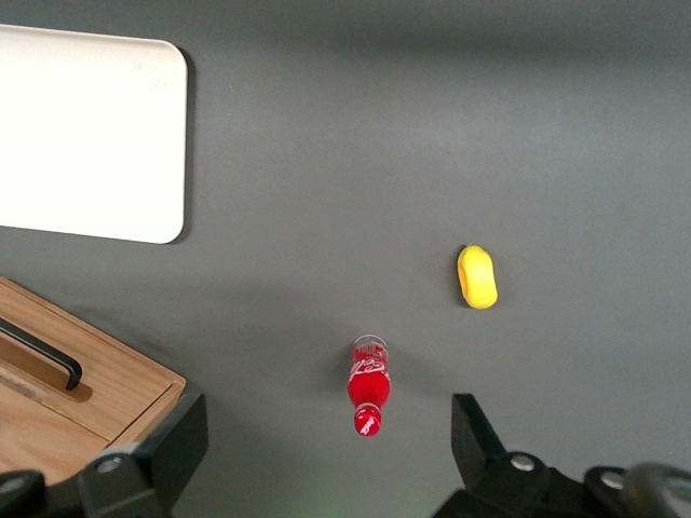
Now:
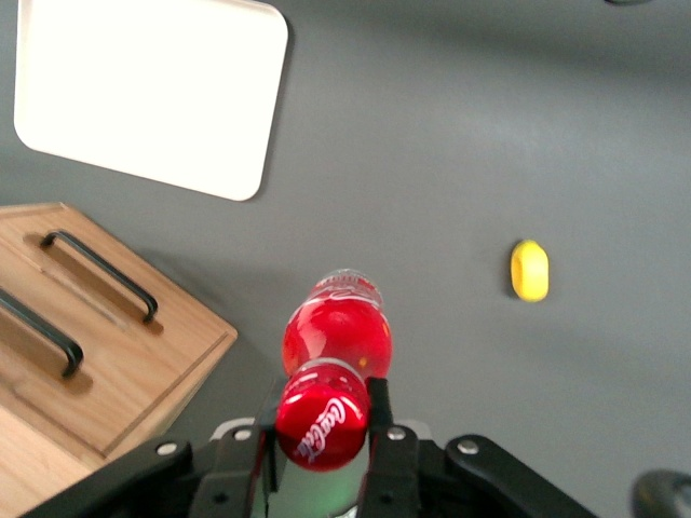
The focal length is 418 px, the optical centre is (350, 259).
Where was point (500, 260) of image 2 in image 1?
[445, 268]
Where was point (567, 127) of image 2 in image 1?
[492, 121]
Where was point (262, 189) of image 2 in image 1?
[187, 228]
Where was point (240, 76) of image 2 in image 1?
[146, 116]
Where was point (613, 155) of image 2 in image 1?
[546, 144]
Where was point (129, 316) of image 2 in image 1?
[49, 386]
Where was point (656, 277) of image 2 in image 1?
[614, 265]
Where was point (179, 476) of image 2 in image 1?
on the gripper
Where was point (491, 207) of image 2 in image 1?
[428, 215]
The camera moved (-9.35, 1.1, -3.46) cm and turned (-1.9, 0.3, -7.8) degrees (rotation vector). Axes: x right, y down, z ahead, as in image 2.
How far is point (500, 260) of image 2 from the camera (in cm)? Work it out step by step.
In image 1: (445, 268)
Lens distortion: small
Corrected for the turn = (445, 268) rotated by (1.9, -0.3, 7.8) degrees = (441, 267)
Shift in x = 441 - 500 = -59 px
Pixels from centre = 441 - 350 = 91 px
Depth = (focal length * move right - pixels from centre * move ahead) / shift = (418 * (-9.35) - 91 * (-3.46)) / (-59) = (-3908.3 - (-314.86)) / (-59) = -3593.44 / (-59) = 60.9 cm
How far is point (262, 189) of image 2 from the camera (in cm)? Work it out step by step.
In image 1: (187, 228)
Lens distortion: small
Corrected for the turn = (187, 228) rotated by (1.9, -0.3, 7.8) degrees = (191, 192)
Shift in x = 191 - 262 = -71 px
Pixels from centre = 191 - 350 = -159 px
Depth = (focal length * move right - pixels from centre * move ahead) / shift = (418 * (-9.35) - (-159) * (-3.46)) / (-71) = (-3908.3 - 550.14) / (-71) = -4458.44 / (-71) = 62.8 cm
